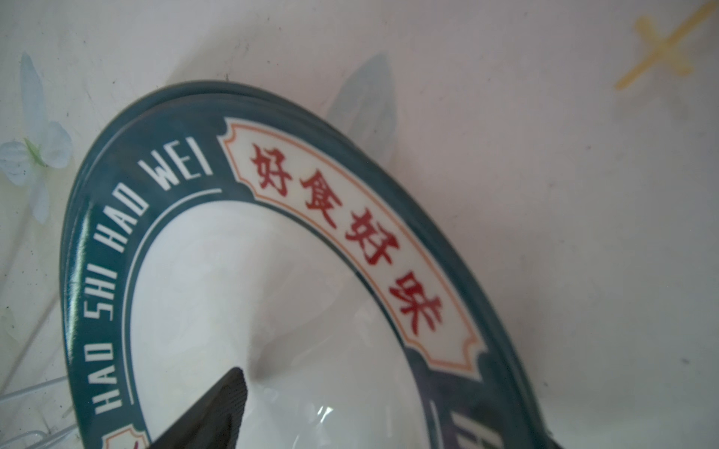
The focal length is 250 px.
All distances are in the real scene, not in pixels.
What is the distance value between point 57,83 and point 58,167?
2.10 inches

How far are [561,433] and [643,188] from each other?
7.8 cm

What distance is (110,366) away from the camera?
128 mm

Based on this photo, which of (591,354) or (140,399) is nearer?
(591,354)

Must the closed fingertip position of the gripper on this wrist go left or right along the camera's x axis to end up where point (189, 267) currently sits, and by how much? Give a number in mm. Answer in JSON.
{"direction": "left", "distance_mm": 72}

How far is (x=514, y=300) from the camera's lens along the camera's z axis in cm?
8.6

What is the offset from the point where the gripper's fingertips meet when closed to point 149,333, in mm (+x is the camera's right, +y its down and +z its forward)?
(-103, -5, 35)

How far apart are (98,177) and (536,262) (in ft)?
0.552

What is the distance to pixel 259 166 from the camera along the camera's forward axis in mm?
79

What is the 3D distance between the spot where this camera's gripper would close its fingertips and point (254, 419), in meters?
0.059

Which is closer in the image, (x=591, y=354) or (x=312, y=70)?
(x=591, y=354)

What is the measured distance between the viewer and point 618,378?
0.079m

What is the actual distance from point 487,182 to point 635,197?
0.038 meters

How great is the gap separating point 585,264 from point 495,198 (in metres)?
0.032

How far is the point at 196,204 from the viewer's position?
3.93 inches

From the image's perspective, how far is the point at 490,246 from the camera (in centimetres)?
8.7

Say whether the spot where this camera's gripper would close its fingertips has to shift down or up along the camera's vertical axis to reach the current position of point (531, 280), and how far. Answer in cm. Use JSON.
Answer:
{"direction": "up", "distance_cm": 3.7}

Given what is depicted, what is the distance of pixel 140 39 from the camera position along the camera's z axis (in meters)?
0.135

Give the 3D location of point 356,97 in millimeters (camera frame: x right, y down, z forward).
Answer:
(2, -51, 97)

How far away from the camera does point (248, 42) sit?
111 mm

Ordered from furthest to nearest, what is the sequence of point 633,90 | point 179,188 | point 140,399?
point 140,399 → point 179,188 → point 633,90

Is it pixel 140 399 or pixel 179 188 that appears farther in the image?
pixel 140 399

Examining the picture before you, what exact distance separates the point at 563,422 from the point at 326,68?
14.8 centimetres

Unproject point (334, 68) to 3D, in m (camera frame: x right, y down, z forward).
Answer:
(-0.007, -0.062, 0.099)

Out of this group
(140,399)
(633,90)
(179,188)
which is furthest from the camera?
(140,399)

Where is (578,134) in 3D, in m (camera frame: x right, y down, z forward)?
(0.067, -0.029, 0.075)

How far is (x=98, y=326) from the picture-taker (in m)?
0.124
